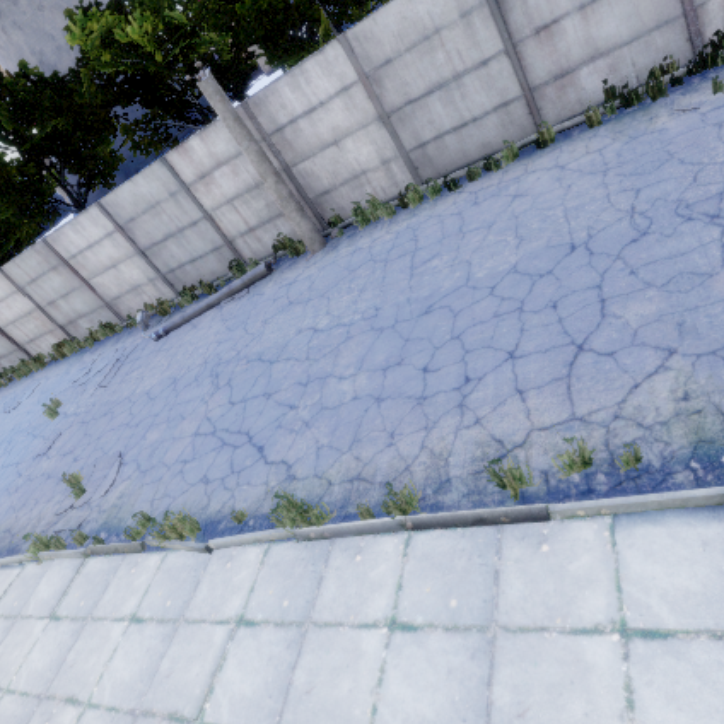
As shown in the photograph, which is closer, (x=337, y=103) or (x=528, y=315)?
(x=528, y=315)

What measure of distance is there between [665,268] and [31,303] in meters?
20.6

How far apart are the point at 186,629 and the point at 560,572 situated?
14.5ft

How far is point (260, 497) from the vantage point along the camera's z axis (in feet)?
25.0

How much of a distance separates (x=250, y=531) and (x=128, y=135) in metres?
17.2

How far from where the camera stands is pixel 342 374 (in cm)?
887

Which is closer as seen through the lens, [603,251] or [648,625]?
[648,625]

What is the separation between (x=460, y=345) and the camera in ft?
25.5

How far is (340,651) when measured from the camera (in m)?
5.24

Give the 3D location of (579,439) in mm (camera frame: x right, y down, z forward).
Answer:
(2173, 769, 5572)

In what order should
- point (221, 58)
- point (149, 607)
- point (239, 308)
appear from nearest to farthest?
point (149, 607) → point (239, 308) → point (221, 58)

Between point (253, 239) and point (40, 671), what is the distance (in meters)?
11.2

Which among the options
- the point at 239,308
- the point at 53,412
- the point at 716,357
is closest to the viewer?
the point at 716,357

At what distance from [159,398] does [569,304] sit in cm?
905

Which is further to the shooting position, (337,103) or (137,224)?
(137,224)

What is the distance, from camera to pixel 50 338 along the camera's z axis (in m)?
21.0

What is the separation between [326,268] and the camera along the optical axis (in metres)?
12.6

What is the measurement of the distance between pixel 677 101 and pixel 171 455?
35.4 feet

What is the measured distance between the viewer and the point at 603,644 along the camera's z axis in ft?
13.6

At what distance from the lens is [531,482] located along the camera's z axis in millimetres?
5419

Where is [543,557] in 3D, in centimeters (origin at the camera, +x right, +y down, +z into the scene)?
(158, 170, 487)

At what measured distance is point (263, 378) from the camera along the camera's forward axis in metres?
10.3

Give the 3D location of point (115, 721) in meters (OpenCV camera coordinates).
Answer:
(-2.75, 3.99, 6.06)
